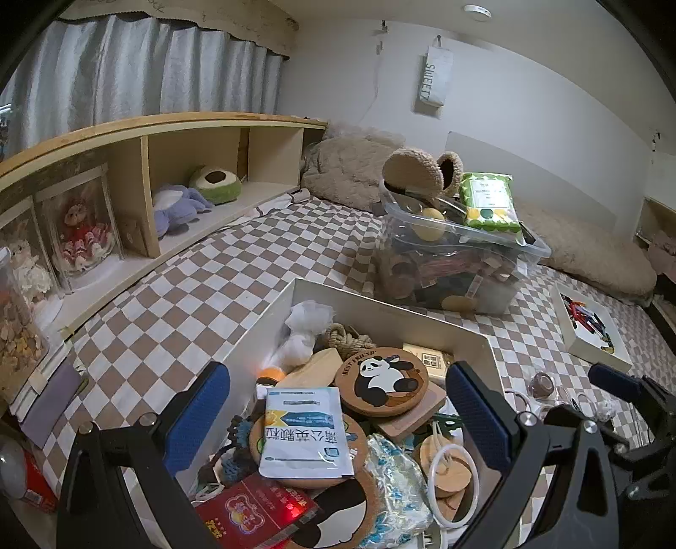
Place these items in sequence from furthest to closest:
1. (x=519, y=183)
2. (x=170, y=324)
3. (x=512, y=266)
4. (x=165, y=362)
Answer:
(x=519, y=183), (x=512, y=266), (x=170, y=324), (x=165, y=362)

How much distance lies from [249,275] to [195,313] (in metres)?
0.146

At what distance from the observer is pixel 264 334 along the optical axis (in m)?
0.259

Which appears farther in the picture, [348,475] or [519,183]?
[519,183]

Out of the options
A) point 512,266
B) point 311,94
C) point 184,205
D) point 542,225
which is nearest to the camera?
point 512,266

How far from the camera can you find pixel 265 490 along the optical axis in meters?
0.141

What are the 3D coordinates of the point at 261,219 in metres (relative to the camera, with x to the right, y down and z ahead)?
(-0.212, -0.202, 0.707)

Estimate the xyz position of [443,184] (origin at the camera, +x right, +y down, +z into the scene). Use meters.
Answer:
(0.187, -0.183, 0.397)

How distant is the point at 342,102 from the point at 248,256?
0.996 m

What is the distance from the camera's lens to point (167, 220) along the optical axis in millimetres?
490

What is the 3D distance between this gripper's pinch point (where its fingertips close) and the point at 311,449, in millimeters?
93

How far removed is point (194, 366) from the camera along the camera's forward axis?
29.2 cm

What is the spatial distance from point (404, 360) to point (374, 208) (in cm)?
33.6

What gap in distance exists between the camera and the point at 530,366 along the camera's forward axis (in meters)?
0.384

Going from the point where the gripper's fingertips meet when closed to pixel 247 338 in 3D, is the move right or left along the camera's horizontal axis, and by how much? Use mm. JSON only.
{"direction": "left", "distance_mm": 79}

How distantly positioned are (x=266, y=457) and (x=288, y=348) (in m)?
0.140

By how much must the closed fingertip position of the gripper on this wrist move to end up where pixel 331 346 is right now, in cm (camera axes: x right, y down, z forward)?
(-0.5, 3.4, 17.6)

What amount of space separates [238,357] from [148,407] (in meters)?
0.156

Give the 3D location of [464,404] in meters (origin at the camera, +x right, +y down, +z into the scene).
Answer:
(0.052, 0.046, 0.088)

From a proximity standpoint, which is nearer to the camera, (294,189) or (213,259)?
(213,259)

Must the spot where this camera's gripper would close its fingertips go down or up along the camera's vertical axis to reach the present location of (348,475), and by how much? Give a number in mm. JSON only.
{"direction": "down", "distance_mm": 98}

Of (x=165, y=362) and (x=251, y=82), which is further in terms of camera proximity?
(x=251, y=82)

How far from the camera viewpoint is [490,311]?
52.3cm

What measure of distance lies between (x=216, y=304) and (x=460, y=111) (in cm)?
125.2

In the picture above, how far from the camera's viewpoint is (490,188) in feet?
1.349

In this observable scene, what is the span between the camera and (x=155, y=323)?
0.330 m

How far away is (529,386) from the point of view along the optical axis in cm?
33.9
